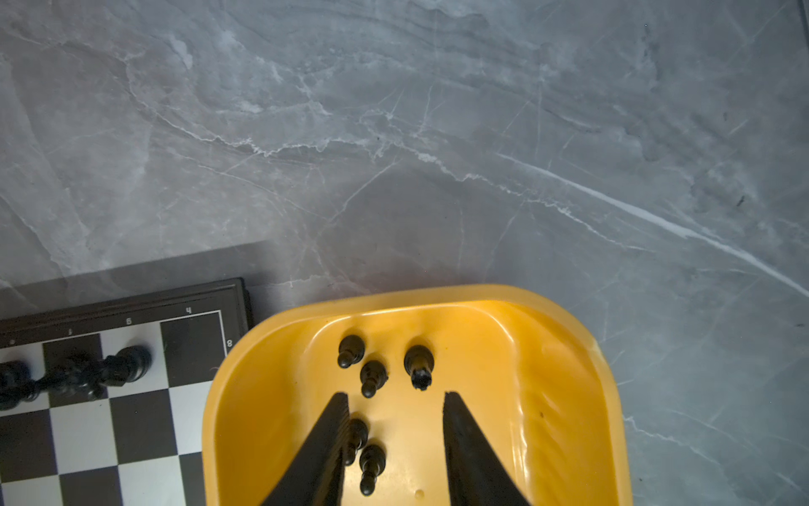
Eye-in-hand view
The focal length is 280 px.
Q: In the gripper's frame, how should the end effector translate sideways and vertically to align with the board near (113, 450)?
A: left: 15.8 cm and down: 8.2 cm
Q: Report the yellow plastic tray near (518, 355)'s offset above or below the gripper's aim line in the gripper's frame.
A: down: 4.1 cm
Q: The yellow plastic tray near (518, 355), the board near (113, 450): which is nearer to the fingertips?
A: yellow plastic tray
